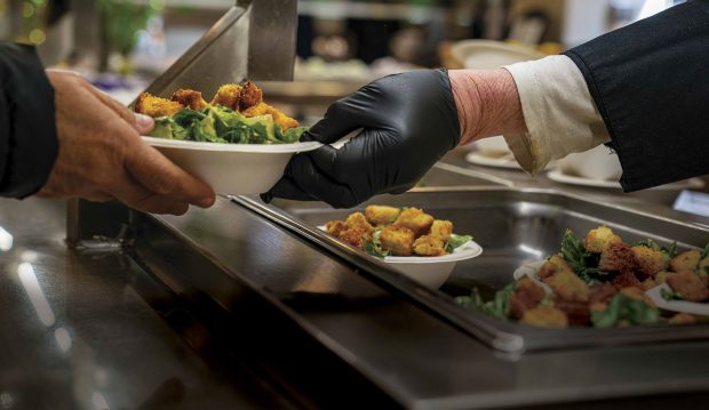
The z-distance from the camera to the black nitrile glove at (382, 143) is 1.164 m.
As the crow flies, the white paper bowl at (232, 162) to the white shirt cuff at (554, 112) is 0.344 m.
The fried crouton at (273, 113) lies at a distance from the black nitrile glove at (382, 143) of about 0.095 m.
